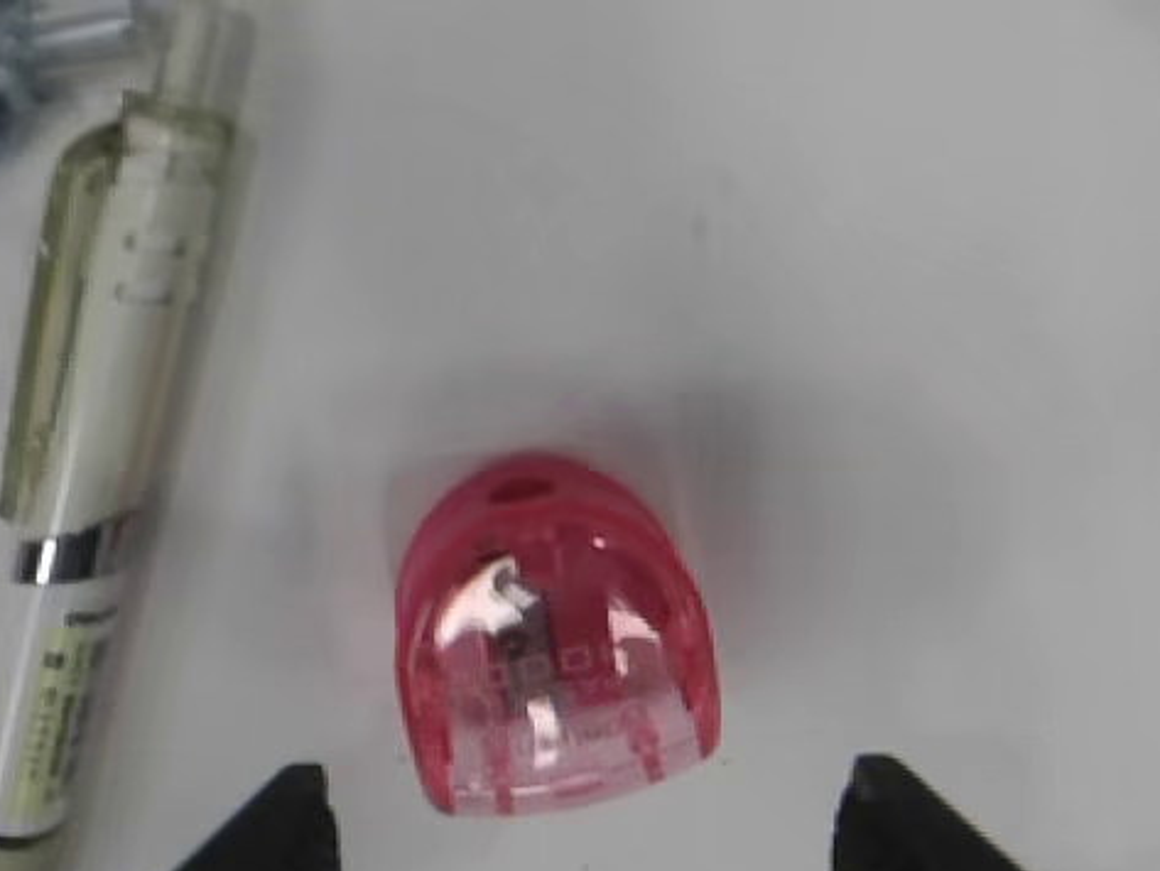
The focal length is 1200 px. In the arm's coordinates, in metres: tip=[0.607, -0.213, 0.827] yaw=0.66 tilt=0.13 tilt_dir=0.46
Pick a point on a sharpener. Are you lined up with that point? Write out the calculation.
Sharpener: at (560, 639)
Spot straight below the gripper: (557, 691)
Offset right in the image ≈ 0.001 m
Offset up in the image ≈ 0.007 m
Image right, in the arm's axes = (cos(yaw), sin(yaw)) = (cos(0.66), sin(0.66)) = (0.790, 0.613)
Image up, in the arm's axes = (-sin(yaw), cos(yaw)) = (-0.613, 0.790)
Move = offset right × image right + offset up × image up = 0.001 × (0.790, 0.613) + 0.007 × (-0.613, 0.790) = (-0.004, 0.006) m
Target = tip + move = (0.607, -0.213) + (-0.004, 0.006) = (0.603, -0.207) m
Distance to move = √((-0.004)² + 0.006²) = 0.007 m
Lined up (within 0.02 m)? 0.007 < 0.02, so yes
